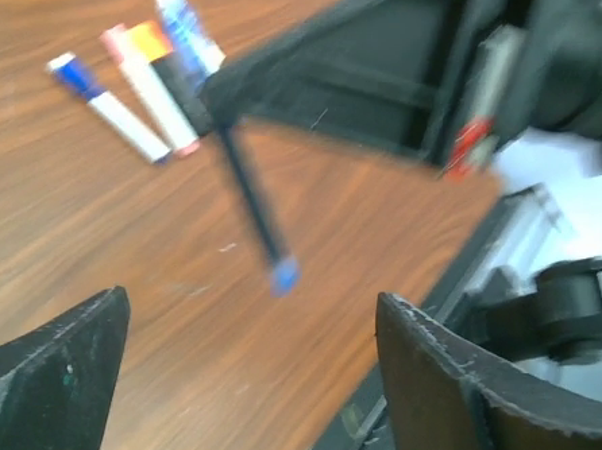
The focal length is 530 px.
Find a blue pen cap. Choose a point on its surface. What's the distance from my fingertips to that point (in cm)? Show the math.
Where the fingertips would meet: pixel (249, 302), depth ≈ 14.8 cm
Blue pen cap: pixel (68, 66), depth ≈ 39.4 cm
Forward = object depth − fingertip depth = 39.4 − 14.8 = 24.6 cm
Right of the fingertips ≈ -15.0 cm
Down from the fingertips ≈ -13.7 cm
Distance = √(forward² + right² + down²) = √(24.6² + (-15.0)² + (-13.7)²) = 31.9 cm
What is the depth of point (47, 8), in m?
0.42
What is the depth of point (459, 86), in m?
0.18
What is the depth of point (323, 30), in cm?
17.6
